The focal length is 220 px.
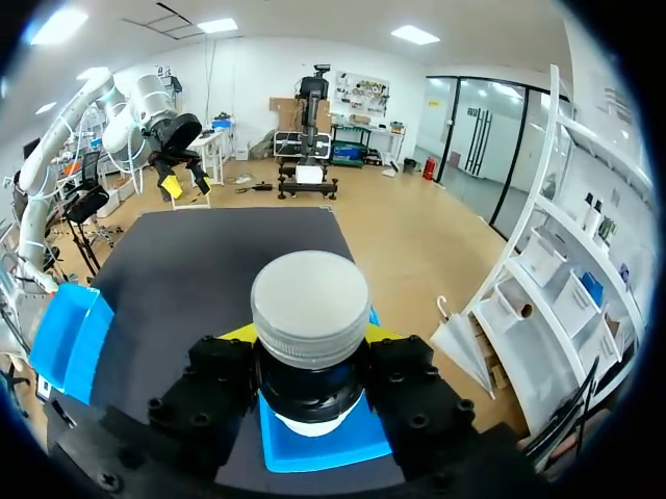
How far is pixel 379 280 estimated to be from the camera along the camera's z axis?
1.581m

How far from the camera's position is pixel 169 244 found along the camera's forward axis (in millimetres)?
490

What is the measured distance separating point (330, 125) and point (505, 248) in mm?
3121

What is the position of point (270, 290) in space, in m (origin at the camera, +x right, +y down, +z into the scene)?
(-0.018, 0.017, 0.077)

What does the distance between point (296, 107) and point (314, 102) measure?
1618mm

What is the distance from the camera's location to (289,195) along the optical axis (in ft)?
8.341

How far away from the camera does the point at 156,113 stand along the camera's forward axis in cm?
29.7

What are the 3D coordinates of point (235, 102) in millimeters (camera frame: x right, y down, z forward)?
(-1555, -2575, 3199)

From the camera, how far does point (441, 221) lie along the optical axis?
2419 millimetres

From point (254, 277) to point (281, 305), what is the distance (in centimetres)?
39.8

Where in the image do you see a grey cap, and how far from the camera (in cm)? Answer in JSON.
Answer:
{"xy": [309, 306], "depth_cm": 7.2}

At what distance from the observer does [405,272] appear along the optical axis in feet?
5.436

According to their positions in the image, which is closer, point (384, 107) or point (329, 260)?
point (329, 260)

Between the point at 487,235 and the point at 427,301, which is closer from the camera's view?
the point at 427,301

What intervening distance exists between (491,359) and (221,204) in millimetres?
2827

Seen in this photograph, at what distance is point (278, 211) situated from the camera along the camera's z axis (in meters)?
0.677

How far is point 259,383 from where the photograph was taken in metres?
0.082

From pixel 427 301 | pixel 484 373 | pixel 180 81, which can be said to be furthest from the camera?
pixel 180 81
